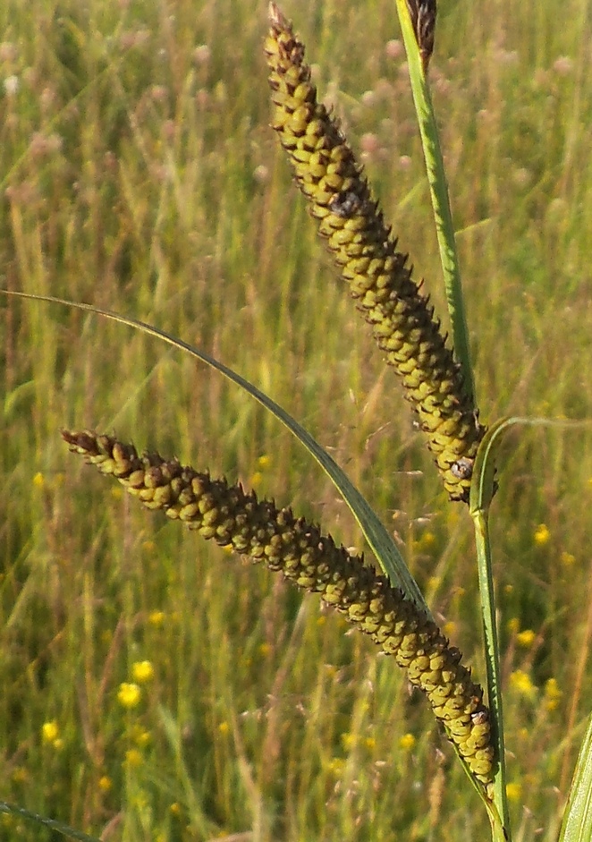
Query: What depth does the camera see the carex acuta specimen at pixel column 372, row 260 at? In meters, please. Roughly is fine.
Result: 0.14m, roughly.
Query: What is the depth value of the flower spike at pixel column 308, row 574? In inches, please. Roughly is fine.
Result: Approximately 6in.
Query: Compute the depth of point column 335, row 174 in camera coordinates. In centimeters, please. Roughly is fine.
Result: Somewhere near 14cm.
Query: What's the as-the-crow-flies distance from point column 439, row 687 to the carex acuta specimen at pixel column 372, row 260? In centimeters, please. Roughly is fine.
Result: That's roughly 4cm.
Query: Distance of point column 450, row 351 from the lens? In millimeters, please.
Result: It's about 145mm away.
